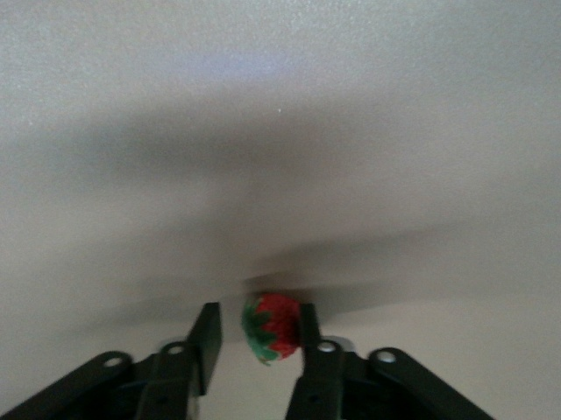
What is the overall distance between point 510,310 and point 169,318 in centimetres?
17.0

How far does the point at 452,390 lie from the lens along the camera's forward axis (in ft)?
0.32

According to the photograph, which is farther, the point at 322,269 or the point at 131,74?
the point at 322,269

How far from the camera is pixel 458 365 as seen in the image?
181 millimetres

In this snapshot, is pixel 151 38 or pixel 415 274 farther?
pixel 415 274

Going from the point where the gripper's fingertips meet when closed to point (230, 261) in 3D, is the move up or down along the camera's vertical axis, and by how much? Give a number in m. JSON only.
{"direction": "up", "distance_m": 0.037}

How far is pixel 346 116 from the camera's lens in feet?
0.43

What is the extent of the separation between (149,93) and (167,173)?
1.25 inches

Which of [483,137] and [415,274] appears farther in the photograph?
[415,274]

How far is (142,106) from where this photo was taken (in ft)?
0.42

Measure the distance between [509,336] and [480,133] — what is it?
111 mm

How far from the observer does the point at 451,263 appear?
15.6cm

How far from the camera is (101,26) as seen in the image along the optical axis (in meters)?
0.12

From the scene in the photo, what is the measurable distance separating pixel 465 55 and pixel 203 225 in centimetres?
12.1

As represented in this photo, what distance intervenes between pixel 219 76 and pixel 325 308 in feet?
0.38

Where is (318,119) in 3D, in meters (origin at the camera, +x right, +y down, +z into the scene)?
(0.014, -0.035, 0.130)

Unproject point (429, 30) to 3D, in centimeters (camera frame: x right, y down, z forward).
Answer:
(5.1, -6.4, 11.8)

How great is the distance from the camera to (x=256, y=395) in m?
0.19

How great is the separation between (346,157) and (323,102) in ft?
0.08

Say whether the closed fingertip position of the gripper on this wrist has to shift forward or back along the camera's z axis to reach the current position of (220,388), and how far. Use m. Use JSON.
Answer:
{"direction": "forward", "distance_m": 0.026}

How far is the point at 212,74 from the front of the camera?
0.408 ft

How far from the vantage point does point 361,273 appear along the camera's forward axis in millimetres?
158

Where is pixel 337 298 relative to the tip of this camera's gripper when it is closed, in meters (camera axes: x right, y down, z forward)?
(0.037, -0.017, 0.000)

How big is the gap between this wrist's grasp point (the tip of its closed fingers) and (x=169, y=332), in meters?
0.05

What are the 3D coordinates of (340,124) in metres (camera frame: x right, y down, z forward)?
(0.022, -0.034, 0.131)
